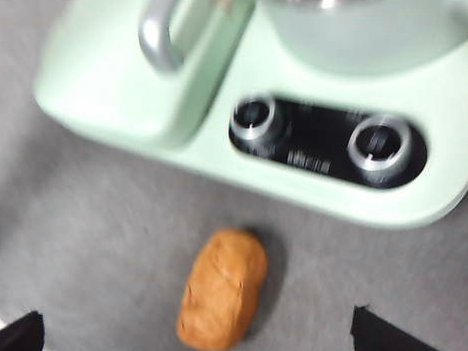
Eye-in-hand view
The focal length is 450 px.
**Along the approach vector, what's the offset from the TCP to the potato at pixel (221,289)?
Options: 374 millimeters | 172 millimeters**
172 millimeters

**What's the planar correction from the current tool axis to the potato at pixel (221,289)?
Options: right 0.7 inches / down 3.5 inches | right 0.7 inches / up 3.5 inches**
right 0.7 inches / down 3.5 inches

